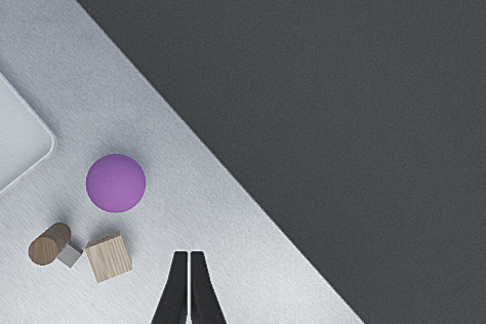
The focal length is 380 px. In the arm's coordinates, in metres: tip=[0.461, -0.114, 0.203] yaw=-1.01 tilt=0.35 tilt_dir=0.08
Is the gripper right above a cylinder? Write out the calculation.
Cylinder: pixel (49, 244)
Spot straight below the gripper: (148, 203)
Error right in the image ~ -0.096 m
Error up in the image ~ -0.028 m
Image right, in the arm's axes = (cos(yaw), sin(yaw)) = (cos(-1.01), sin(-1.01)) = (0.532, -0.847)
Image up, in the arm's axes = (-sin(yaw), cos(yaw)) = (0.847, 0.532)
Move = error right * image right + error up * image up = -0.096 * (0.532, -0.847) + (-0.028) * (0.847, 0.532) = (-0.075, 0.066) m
Goal = tip + move = (0.461, -0.114) + (-0.075, 0.066) = (0.386, -0.048) m
Length of the move = sqrt((-0.075)**2 + 0.066**2) = 0.100 m
Lined up (within 0.02 m)? 0.100 >= 0.02, so no
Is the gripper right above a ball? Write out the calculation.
Ball: pixel (115, 183)
Spot straight below the gripper: (148, 203)
Error right in the image ~ -0.037 m
Error up in the image ~ 0.027 m
Image right, in the arm's axes = (cos(yaw), sin(yaw)) = (cos(-1.01), sin(-1.01)) = (0.532, -0.847)
Image up, in the arm's axes = (-sin(yaw), cos(yaw)) = (0.847, 0.532)
Move = error right * image right + error up * image up = -0.037 * (0.532, -0.847) + 0.027 * (0.847, 0.532) = (0.003, 0.046) m
Goal = tip + move = (0.461, -0.114) + (0.003, 0.046) = (0.464, -0.068) m
Length of the move = sqrt(0.003**2 + 0.046**2) = 0.046 m
Lined up (within 0.02 m)? 0.046 >= 0.02, so no
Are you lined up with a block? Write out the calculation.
Block: pixel (109, 256)
Spot straight below the gripper: (148, 203)
Error right in the image ~ -0.044 m
Error up in the image ~ -0.054 m
Image right, in the arm's axes = (cos(yaw), sin(yaw)) = (cos(-1.01), sin(-1.01)) = (0.532, -0.847)
Image up, in the arm's axes = (-sin(yaw), cos(yaw)) = (0.847, 0.532)
Move = error right * image right + error up * image up = -0.044 * (0.532, -0.847) + (-0.054) * (0.847, 0.532) = (-0.069, 0.009) m
Goal = tip + move = (0.461, -0.114) + (-0.069, 0.009) = (0.392, -0.105) m
Length of the move = sqrt((-0.069)**2 + 0.009**2) = 0.070 m
Lined up (within 0.02 m)? 0.070 >= 0.02, so no
